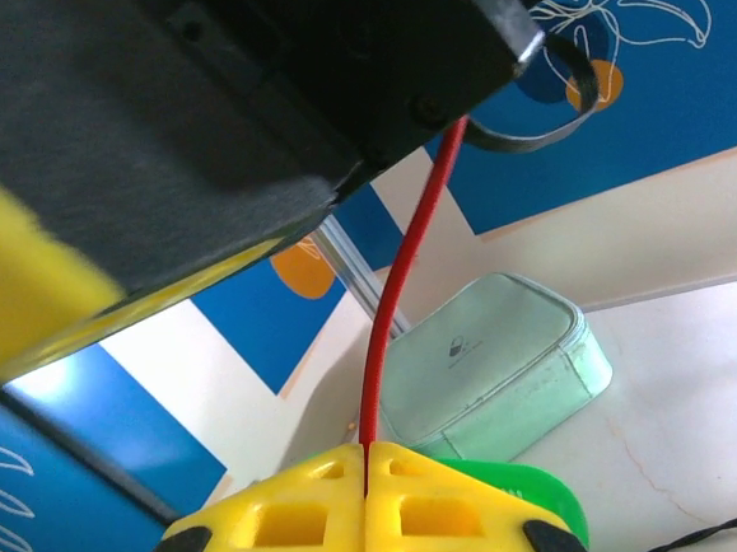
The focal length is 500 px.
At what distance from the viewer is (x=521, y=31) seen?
6.6 centimetres

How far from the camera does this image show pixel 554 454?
1.738ft

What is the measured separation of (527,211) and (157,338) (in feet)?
1.722

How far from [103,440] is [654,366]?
1.989 ft

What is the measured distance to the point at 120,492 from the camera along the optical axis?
0.528 meters

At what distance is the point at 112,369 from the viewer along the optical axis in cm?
55.7

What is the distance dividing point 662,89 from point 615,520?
45.9 centimetres

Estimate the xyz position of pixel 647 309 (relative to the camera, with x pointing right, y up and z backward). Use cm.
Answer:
(34.7, -4.2, -62.4)

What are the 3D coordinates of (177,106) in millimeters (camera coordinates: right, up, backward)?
(-24, 22, -63)

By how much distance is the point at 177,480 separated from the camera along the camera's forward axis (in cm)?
57.9

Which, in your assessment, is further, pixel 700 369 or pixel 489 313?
pixel 489 313

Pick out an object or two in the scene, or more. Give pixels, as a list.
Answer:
- red cable (388, 305)

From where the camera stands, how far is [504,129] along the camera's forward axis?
2.171ft

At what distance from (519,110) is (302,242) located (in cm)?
39.6

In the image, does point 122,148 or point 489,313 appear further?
point 489,313

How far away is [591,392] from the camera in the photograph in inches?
21.76

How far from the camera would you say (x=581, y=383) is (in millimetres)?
546

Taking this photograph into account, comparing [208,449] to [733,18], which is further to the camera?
[208,449]
